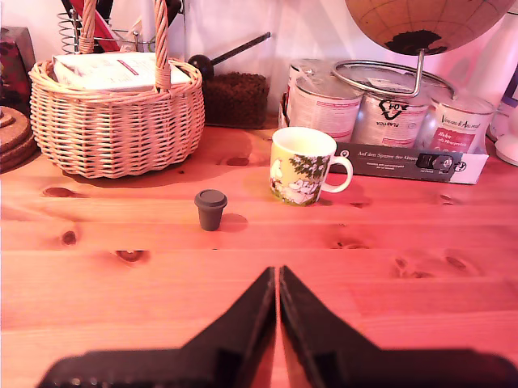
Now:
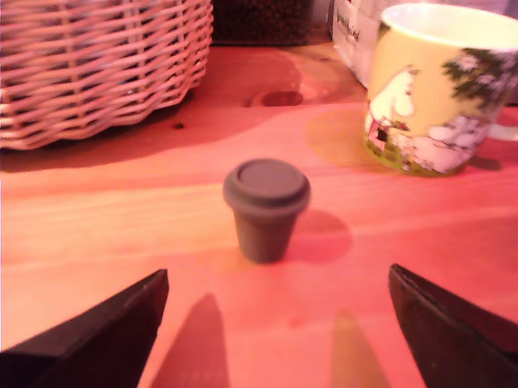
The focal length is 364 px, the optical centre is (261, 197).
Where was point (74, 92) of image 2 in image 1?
[138, 156]
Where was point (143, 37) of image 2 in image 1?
[170, 135]
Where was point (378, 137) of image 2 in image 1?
[272, 186]
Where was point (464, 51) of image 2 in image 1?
[295, 155]
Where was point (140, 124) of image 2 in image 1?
[163, 170]
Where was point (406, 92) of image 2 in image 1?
[279, 168]
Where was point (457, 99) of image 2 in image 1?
[297, 173]
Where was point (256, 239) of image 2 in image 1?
[205, 219]
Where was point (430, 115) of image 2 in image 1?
[288, 178]
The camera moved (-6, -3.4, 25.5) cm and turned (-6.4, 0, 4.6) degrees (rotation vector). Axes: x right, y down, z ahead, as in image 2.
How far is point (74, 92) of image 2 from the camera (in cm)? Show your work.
Same point in image 1: (138, 156)
Lens distortion: small
Corrected for the turn = (138, 156) rotated by (6.4, 0, -4.6) degrees = (131, 124)
Parallax in x = 131 − 74 = 57 px
Pixels from centre = 131 − 261 = -130 px
Depth = (focal length × move right − pixels from centre × move ahead) / parallax = (364 × (-6) − (-130) × 25.5) / 57 = (-2184 − (-3315)) / 57 = 1131 / 57 = 19.8 cm
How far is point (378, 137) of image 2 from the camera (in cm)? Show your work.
Same point in image 1: (272, 186)
Lens distortion: small
Corrected for the turn = (272, 186) rotated by (6.4, 0, -4.6) degrees = (270, 144)
Parallax in x = 270 − 378 = -108 px
Pixels from centre = 270 − 261 = 9 px
Depth = (focal length × move right − pixels from centre × move ahead) / parallax = (364 × (-6) − 9 × 25.5) / (-108) = (-2184 − 229.5) / (-108) = -2413.5 / (-108) = 22.3 cm
